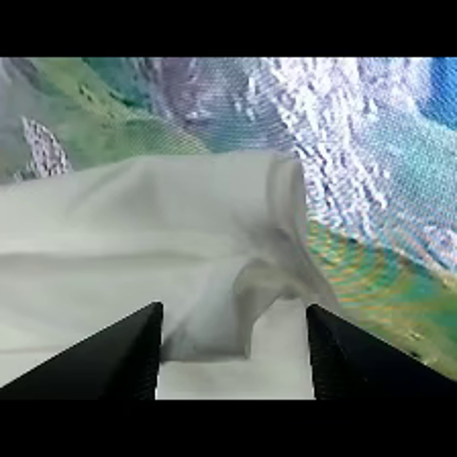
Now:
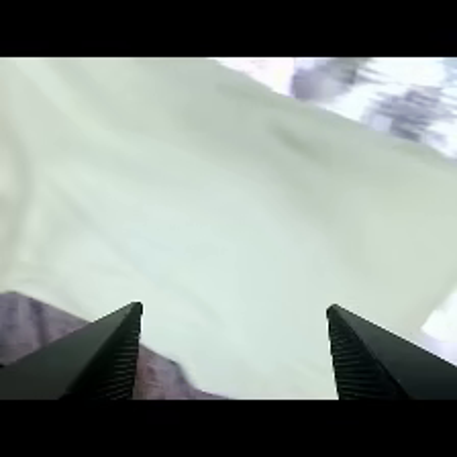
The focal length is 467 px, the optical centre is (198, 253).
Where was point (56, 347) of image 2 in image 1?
on the gripper
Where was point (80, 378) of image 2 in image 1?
on the gripper
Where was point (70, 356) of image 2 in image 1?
on the gripper
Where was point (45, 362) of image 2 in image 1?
on the gripper
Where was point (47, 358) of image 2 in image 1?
on the gripper
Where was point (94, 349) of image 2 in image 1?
on the gripper
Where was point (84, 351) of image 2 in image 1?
on the gripper
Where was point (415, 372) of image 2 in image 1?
on the gripper
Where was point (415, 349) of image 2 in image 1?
on the gripper
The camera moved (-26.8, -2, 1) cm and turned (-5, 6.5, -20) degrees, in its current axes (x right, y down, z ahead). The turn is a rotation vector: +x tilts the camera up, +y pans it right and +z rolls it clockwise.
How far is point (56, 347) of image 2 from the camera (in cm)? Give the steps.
Same point in image 1: it moves with the camera, so can't triangulate
Depth by eye ≈ 13.0 cm
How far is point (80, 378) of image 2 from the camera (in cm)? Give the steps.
Same point in image 1: it moves with the camera, so can't triangulate
Depth by eye ≈ 12.6 cm
